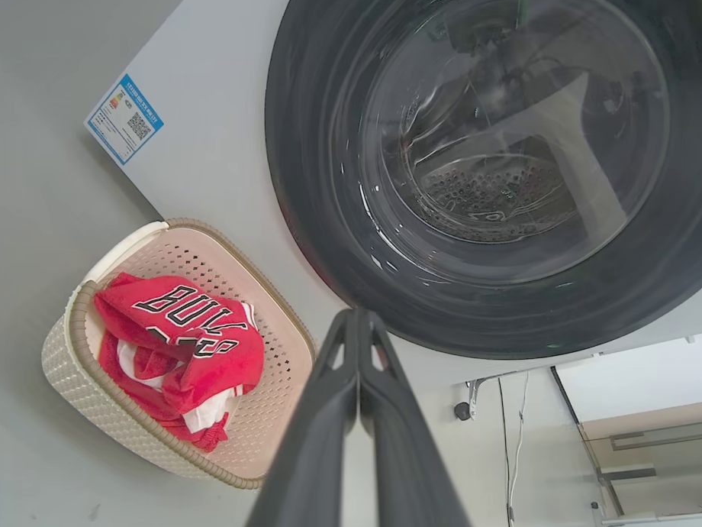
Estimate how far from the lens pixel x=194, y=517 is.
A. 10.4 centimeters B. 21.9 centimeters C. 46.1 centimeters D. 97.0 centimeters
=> C
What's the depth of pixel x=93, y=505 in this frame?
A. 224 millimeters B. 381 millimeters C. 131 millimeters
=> B
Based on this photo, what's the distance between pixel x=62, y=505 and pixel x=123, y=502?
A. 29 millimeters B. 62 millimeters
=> B
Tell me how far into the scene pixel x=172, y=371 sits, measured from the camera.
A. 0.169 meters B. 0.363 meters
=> B
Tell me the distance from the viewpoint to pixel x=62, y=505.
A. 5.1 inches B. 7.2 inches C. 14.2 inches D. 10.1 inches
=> C
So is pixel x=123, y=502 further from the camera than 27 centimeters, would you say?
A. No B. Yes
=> B
